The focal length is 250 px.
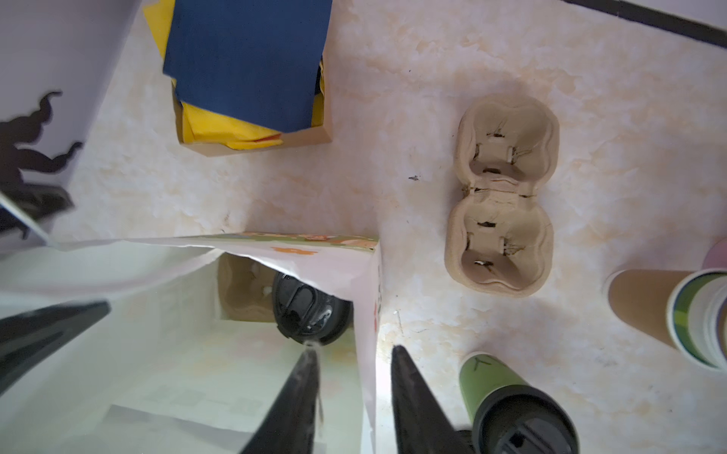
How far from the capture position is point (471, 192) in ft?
0.962

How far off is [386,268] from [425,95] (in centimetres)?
24.2

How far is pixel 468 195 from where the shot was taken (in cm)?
29.6

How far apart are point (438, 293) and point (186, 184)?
416 millimetres

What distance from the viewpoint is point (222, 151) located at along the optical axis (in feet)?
1.260

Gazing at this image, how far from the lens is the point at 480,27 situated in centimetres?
36.6

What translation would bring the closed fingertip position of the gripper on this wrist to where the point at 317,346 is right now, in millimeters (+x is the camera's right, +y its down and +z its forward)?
(-35, 75, 163)

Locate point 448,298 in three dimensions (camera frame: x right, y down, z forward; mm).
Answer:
(132, 108, 352)

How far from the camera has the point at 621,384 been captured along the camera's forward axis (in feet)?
1.057

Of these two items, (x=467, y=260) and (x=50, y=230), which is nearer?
(x=467, y=260)

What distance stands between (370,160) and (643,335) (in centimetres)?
41.0

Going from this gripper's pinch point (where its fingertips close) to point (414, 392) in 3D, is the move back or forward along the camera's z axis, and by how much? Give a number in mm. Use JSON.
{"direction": "back", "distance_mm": 25}

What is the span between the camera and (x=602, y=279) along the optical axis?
33.1 cm

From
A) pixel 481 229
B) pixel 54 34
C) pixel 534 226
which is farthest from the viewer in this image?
pixel 54 34

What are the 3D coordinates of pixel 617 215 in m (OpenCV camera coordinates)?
(0.346, 0.001, 0.333)

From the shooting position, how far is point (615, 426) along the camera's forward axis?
32.1cm

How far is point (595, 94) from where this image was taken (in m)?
0.343

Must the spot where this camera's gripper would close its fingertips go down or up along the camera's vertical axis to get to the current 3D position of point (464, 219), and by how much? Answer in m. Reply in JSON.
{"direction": "up", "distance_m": 0.045}

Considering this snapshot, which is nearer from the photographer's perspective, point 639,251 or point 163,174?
point 639,251

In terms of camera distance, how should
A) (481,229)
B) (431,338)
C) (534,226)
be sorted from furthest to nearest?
(431,338) > (481,229) > (534,226)

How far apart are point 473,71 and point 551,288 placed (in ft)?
0.983

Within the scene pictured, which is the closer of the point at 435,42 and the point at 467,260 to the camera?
the point at 467,260

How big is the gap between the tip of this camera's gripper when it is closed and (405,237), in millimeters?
279

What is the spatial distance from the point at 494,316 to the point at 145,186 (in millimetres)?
562

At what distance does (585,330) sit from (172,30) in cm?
66.9

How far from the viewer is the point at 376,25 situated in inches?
15.11

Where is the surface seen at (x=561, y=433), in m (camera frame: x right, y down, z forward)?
(0.182, 0.179, 0.221)
